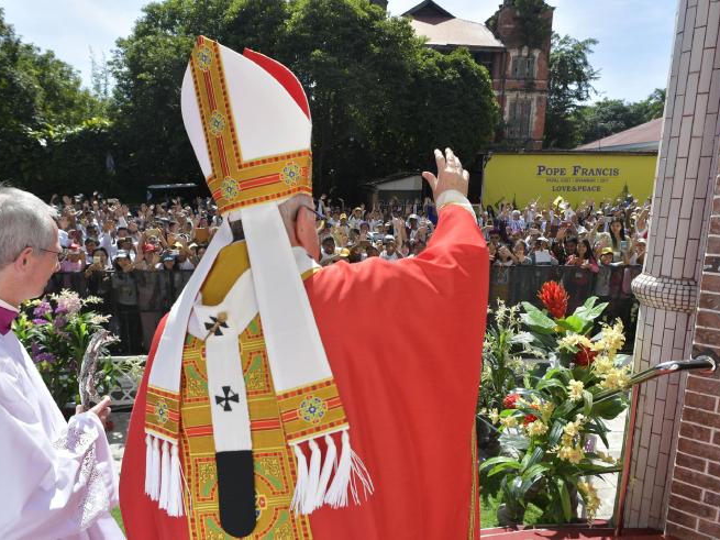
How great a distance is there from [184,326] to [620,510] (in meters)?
2.48

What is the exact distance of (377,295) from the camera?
1.59 meters

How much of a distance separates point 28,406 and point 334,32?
24.7 metres

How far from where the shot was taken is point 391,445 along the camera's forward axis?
63.2 inches

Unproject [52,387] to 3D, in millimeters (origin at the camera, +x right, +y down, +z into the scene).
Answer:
(-2826, 1080, 5065)

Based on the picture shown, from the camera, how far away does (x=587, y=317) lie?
11.5 feet

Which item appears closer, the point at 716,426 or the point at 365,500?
the point at 365,500

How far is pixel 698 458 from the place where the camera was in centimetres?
258

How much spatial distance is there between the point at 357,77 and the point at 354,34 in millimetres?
2123

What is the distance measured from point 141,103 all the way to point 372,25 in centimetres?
1155

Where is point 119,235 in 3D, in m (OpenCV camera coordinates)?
(-4.49, -0.63, 10.29)

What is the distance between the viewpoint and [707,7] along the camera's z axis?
2470 millimetres

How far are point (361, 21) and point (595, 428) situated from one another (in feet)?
80.9

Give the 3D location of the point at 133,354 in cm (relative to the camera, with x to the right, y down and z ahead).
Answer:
(-308, 115, 749)

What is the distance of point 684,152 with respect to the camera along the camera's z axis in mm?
2607

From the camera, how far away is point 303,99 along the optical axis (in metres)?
1.74

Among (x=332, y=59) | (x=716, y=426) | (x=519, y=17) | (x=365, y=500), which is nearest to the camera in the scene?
(x=365, y=500)

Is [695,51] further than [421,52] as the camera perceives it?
No

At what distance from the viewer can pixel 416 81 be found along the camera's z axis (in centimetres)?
2816

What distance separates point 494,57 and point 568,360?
4245cm

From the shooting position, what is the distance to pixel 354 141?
30.4 meters

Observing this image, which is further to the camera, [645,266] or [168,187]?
[168,187]

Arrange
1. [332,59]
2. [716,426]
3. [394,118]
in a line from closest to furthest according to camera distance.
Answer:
[716,426], [332,59], [394,118]
